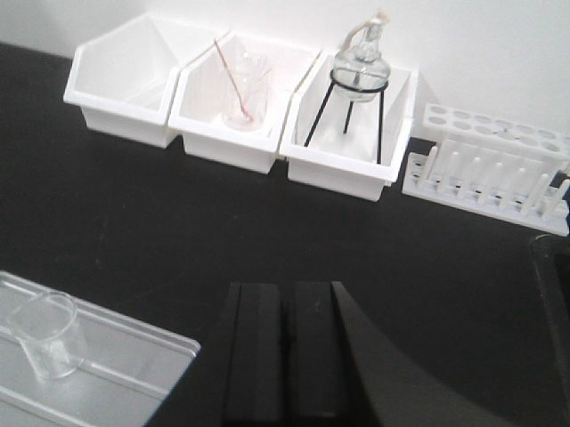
Prompt: Is the silver tray at pixel <134, 365> more distant from the camera than 20 cm?
(1) Yes
(2) No
Response: 1

Prompt: Is point <504, 93> more distant from the camera than 50 cm?
(1) No
(2) Yes
Response: 2

Prompt: Is point <378, 173> more distant from the camera than 30 cm?
(1) Yes
(2) No
Response: 1

Prompt: Is point <256, 86> more distant from the camera than 39 cm?
(1) No
(2) Yes
Response: 2

Prompt: Is point <66, 318> more distant from the camera than 20 cm?
(1) Yes
(2) No
Response: 1

